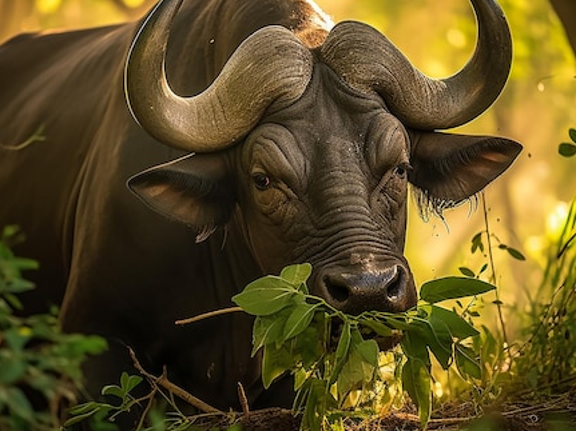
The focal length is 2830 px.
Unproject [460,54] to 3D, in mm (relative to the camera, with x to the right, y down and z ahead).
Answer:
(2827, -2652, 46393)

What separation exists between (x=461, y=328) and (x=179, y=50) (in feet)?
13.6

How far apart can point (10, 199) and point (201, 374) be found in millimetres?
2887

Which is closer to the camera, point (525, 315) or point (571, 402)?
point (571, 402)

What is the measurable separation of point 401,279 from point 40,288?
4639 millimetres

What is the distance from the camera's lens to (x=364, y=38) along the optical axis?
35.1 feet

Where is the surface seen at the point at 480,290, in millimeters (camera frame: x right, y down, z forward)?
(578, 225, 8489)

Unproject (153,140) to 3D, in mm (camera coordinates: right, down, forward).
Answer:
(-564, -313, 11810)

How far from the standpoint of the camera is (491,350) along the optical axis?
454 inches

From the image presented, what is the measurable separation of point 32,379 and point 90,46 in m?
9.62

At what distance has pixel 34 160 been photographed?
1420cm

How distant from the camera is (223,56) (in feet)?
38.6

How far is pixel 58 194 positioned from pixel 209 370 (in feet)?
6.67

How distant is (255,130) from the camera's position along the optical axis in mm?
10541

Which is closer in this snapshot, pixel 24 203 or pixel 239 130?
pixel 239 130

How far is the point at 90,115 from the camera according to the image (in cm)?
1355

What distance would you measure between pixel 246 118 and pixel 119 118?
1.88 m

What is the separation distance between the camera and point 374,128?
1033cm

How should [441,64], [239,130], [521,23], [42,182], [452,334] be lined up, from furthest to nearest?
[441,64] > [521,23] > [42,182] > [239,130] > [452,334]

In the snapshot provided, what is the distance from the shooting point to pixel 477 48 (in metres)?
11.1

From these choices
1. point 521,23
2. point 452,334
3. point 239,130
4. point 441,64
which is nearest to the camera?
point 452,334

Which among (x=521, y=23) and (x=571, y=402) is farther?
(x=521, y=23)

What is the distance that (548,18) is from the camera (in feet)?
112
